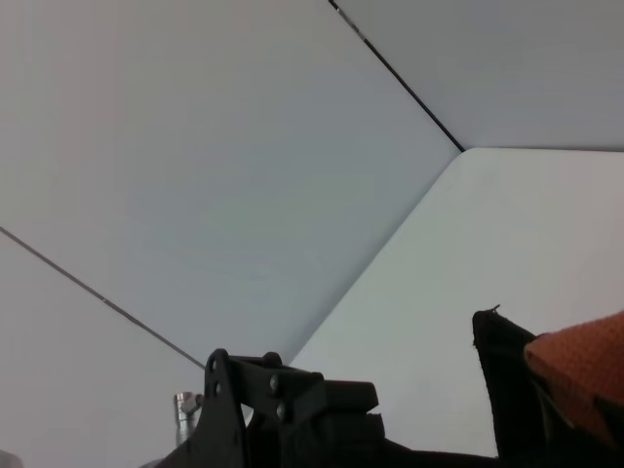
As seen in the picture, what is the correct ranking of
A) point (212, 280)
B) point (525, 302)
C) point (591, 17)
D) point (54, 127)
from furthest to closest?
point (212, 280) → point (54, 127) → point (525, 302) → point (591, 17)

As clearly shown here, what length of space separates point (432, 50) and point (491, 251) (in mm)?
206

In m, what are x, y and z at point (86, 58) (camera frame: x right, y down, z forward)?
(-0.223, -0.170, 0.572)

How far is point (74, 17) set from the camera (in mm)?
563

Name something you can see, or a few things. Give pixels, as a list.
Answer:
- bag [507,390]

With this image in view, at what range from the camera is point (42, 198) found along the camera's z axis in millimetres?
578

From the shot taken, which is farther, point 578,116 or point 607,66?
point 578,116

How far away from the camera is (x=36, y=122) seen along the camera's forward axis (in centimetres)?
56.5

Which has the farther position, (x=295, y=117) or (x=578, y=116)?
(x=295, y=117)

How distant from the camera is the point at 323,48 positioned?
66.1 cm

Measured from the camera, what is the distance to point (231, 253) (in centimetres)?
66.5

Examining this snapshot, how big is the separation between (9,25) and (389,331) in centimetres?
45.9

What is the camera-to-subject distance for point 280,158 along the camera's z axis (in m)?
0.67

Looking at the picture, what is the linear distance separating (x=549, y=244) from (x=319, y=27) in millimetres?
342

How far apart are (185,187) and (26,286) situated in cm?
18.3

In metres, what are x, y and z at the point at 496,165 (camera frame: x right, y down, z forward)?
(0.195, -0.077, 0.650)

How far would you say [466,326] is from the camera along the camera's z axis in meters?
0.52

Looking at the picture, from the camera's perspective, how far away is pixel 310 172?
0.68 meters
